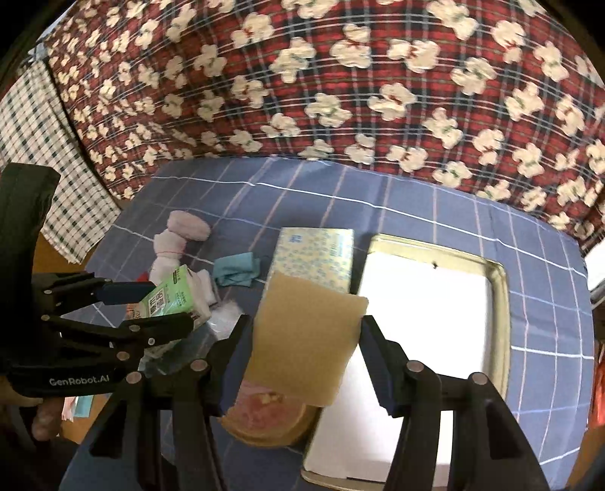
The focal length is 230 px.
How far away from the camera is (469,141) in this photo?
0.286 meters

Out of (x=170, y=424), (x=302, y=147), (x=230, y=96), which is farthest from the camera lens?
(x=302, y=147)

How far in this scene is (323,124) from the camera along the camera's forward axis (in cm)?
36.2

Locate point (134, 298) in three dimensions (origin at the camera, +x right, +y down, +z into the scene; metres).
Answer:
(-0.145, 0.033, 0.156)

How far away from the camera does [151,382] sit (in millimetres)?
64

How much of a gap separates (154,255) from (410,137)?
1.668 feet

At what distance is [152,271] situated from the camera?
294 millimetres

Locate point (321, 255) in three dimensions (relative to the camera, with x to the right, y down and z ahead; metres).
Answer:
(0.019, -0.005, 0.260)

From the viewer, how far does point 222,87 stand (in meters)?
0.321

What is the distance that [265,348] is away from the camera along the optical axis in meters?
0.112

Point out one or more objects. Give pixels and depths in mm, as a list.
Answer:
- white-lined tray (503, 302): 209 mm
- blue checked cloth (416, 196): 371 mm
- tan sponge (302, 335): 113 mm
- yellow-patterned tissue box (313, 257): 260 mm

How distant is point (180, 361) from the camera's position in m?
0.260

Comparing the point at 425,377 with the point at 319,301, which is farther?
the point at 319,301

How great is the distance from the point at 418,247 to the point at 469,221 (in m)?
0.164

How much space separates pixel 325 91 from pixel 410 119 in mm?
145

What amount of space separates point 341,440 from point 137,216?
59.0cm

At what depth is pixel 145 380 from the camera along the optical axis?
62mm

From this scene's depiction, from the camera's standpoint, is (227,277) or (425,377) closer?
(425,377)
